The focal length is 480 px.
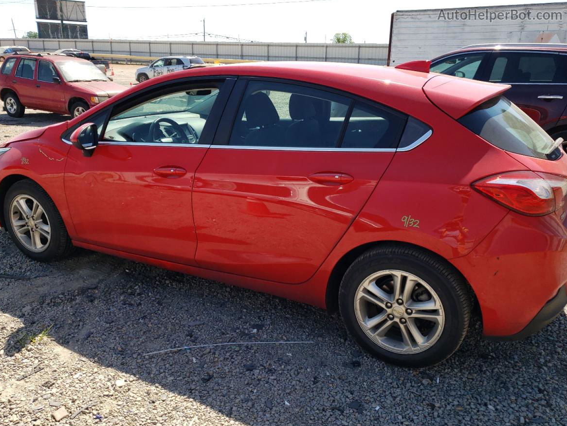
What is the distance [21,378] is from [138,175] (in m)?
1.42

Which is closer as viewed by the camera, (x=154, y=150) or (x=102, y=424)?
(x=102, y=424)

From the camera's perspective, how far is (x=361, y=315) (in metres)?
2.86

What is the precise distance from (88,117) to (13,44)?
71.3 meters

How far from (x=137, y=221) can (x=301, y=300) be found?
131 centimetres

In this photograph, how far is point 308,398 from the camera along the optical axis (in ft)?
8.62

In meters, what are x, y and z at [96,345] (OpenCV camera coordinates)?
(-1.18, 0.83, 3.04)

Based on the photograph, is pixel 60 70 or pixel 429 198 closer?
pixel 429 198

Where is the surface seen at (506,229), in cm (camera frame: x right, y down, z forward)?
(110, 8, 238)

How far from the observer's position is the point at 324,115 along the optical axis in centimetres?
290

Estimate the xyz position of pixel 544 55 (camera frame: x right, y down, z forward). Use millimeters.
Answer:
(3639, -2190, 6725)

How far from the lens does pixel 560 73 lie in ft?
21.5

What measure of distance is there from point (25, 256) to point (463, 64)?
6508 mm

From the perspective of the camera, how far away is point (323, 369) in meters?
2.86

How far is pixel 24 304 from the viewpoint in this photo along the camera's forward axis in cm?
351

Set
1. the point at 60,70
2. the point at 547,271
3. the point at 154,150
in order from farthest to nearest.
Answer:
the point at 60,70 > the point at 154,150 > the point at 547,271

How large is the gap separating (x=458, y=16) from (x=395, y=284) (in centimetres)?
1423

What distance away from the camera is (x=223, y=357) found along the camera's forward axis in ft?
9.72

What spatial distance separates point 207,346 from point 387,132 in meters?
1.71

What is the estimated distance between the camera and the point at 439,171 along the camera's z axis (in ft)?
8.23

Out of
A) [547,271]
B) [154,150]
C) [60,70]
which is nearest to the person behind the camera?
[547,271]

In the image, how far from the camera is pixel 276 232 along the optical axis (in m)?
2.95

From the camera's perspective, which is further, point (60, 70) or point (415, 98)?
point (60, 70)
